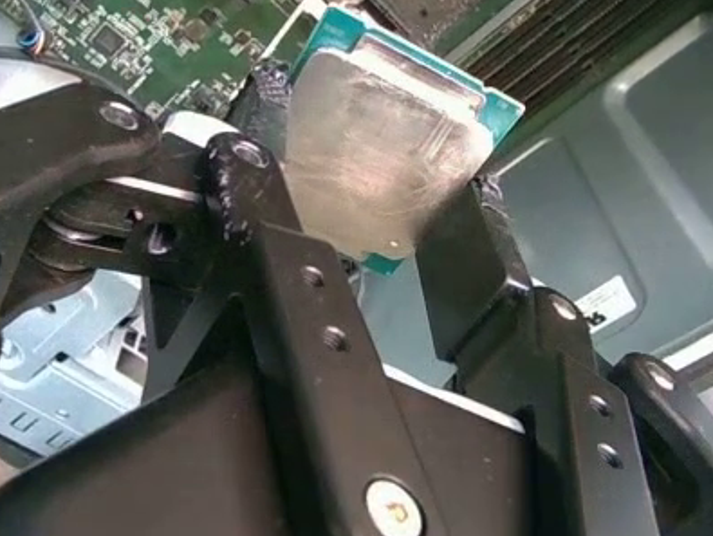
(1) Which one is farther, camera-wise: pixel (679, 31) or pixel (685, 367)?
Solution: Pixel (679, 31) lies farther out.
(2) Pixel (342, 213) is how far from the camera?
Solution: Depth: 0.153 m.
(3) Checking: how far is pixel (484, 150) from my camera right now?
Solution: 0.144 m.
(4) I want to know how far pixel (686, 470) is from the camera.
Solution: Estimated at 0.105 m.
